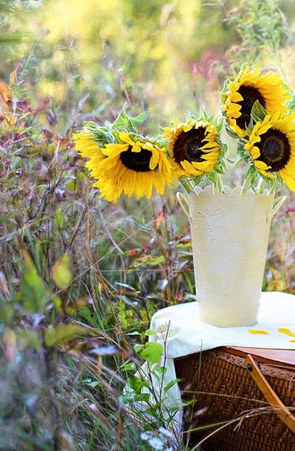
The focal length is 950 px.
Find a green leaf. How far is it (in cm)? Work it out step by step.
Location: (32, 287)
Edge pixels: (25, 250), (36, 311)
Apparent size = √((36 − 25)² + (311 − 250)²) = 62 px
Real size ≈ 7.5 cm
Depth = focal length × real size / apparent size = 950 × 7.5 / 62 = 114.9 cm
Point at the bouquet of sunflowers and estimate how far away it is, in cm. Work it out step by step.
Location: (198, 144)
Edge pixels: (87, 166), (293, 124)
Apparent size = √((293 − 87)² + (166 − 124)²) = 210 px
Real size ≈ 33.7 cm
Depth = focal length × real size / apparent size = 950 × 33.7 / 210 = 152.5 cm
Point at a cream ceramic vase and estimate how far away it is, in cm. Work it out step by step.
Location: (229, 253)
Edge pixels: (228, 325), (231, 189)
Apparent size = √((231 − 228)² + (325 − 189)²) = 136 px
Real size ≈ 22.8 cm
Depth = focal length × real size / apparent size = 950 × 22.8 / 136 = 159.3 cm
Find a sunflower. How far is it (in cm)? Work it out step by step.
Location: (127, 167)
Edge pixels: (87, 163), (170, 172)
Apparent size = √((170 − 87)² + (172 − 163)²) = 83 px
Real size ≈ 13.6 cm
Depth = focal length × real size / apparent size = 950 × 13.6 / 83 = 155.7 cm
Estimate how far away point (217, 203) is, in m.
1.579
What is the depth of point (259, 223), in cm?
158.6
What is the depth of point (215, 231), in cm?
158.5
